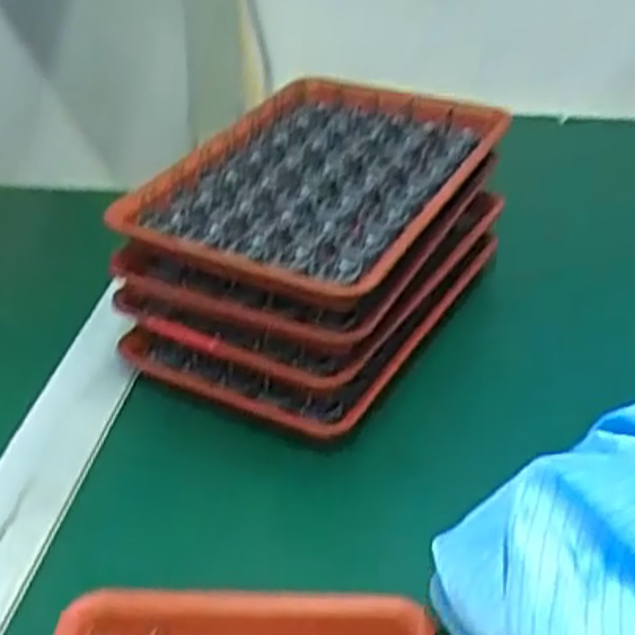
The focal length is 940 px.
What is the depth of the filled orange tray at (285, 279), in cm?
55.8
